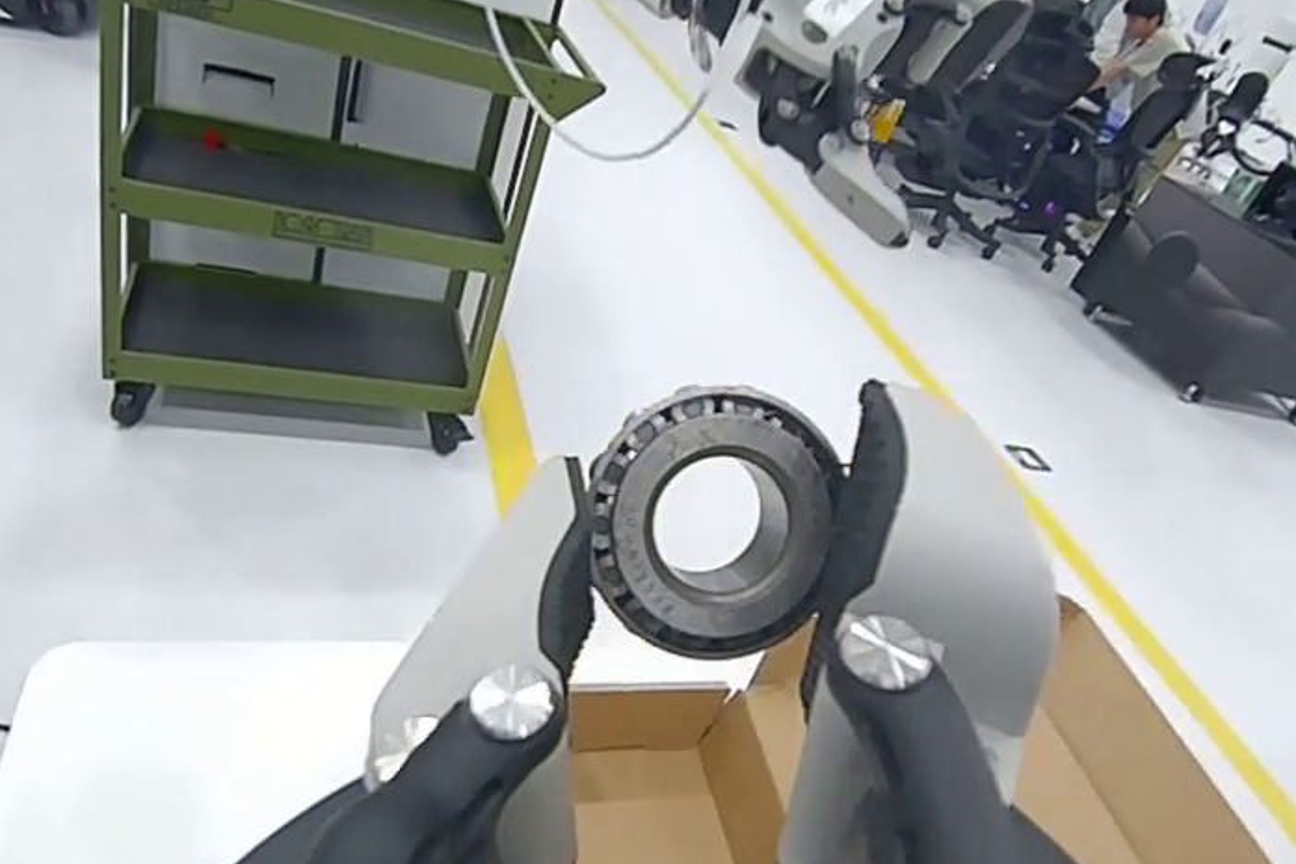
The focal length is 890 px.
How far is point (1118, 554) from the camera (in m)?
2.29
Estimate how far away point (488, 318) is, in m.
1.61
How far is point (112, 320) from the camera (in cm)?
141.8
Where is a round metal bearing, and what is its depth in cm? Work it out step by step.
Position in the image: (742, 602)
Edges: (716, 389), (716, 656)
Size in pixels = 656 - 389 = 267 px
True size ~ 3.7 cm
Depth = focal length * true size / size in pixels = 890 * 3.7 / 267 = 12.3 cm
